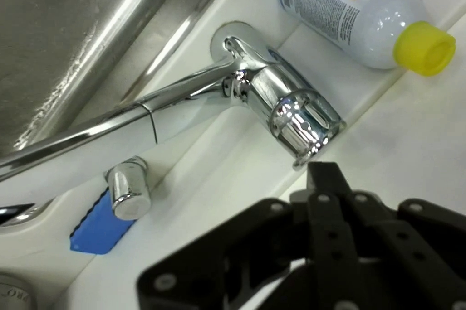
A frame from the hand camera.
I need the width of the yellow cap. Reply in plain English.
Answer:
About 1.6 in.
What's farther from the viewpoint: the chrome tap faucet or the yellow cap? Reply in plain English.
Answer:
I'd go with the chrome tap faucet.
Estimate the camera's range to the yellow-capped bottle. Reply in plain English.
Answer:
Roughly 9.9 in.
